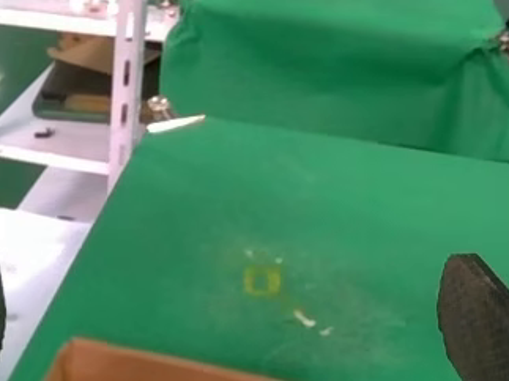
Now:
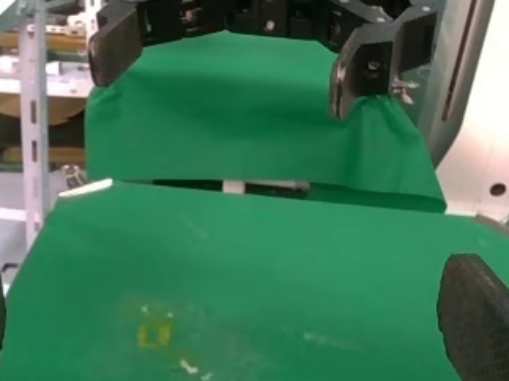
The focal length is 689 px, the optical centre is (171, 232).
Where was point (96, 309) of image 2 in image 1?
[196, 248]
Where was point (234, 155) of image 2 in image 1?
[318, 109]
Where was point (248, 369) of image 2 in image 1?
[373, 325]
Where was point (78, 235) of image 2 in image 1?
[169, 170]
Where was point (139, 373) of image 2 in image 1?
[248, 322]
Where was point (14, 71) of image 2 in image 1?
[86, 11]
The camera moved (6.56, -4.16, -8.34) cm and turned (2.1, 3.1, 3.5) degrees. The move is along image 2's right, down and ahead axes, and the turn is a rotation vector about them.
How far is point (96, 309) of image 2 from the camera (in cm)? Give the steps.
In image 1: (196, 248)
Lens distortion: small
Without the rotation = (196, 248) rotated by (-2.1, -3.1, -3.5) degrees = (160, 273)
Shift in x = 160 − 96 = 64 px
Pixels from centre = 160 − 171 = -11 px
Depth = (focal length × move right − pixels from centre × move ahead) ÷ shift = (689 × 6.56 − (-11) × (-8.34)) ÷ 64 = (4519.84 − 91.74) ÷ 64 = 4428.1 ÷ 64 = 69.2 cm
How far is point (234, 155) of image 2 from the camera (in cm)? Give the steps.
In image 1: (318, 109)
Lens distortion: small
Without the rotation = (318, 109) rotated by (-2.1, -3.1, -3.5) degrees = (272, 128)
Shift in x = 272 − 234 = 38 px
Pixels from centre = 272 − 171 = 101 px
Depth = (focal length × move right − pixels from centre × move ahead) ÷ shift = (689 × 6.56 − 101 × (-8.34)) ÷ 38 = (4519.84 − (-842.34)) ÷ 38 = 5362.18 ÷ 38 = 141.1 cm
